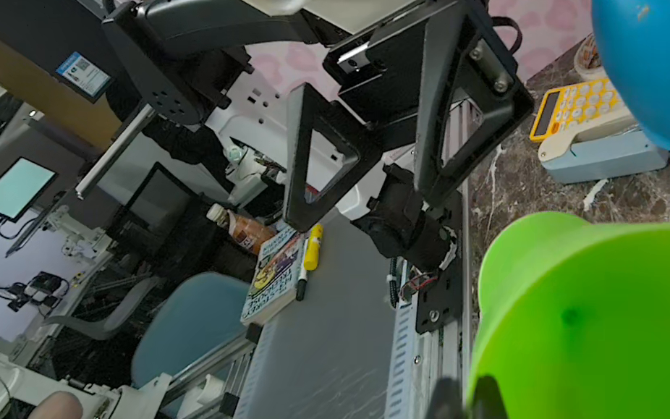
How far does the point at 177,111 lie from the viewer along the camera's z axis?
0.527 meters

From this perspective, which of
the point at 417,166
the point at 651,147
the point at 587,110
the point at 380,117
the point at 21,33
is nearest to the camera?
the point at 417,166

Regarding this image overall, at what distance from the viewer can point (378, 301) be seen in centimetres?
74.8

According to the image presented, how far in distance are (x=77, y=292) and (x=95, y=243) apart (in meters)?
0.297

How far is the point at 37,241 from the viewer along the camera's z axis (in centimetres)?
349.0

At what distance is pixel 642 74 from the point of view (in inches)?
8.11

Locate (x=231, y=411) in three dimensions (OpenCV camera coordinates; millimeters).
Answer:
(-155, 305, 944)

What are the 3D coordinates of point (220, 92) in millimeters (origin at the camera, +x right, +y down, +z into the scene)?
(-109, -113, 523)

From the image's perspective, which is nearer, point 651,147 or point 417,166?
point 417,166

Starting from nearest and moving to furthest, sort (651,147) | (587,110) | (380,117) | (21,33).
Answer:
1. (380,117)
2. (651,147)
3. (587,110)
4. (21,33)

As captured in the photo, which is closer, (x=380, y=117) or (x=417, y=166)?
(x=417, y=166)

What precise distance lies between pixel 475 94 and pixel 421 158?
4.9cm

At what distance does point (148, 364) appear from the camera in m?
1.523

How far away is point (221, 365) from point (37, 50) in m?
0.626

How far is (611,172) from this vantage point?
18.82 inches

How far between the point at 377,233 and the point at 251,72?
22.4 cm

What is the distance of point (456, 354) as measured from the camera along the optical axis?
1.841 feet

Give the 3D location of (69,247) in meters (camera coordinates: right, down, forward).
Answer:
(-1.460, 0.162, 3.361)

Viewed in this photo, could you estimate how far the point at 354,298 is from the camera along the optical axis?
810mm

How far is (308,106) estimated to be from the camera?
286 millimetres

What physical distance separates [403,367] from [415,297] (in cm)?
8.6

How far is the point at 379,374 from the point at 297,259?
1.314 ft

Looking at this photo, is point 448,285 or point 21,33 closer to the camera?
point 448,285
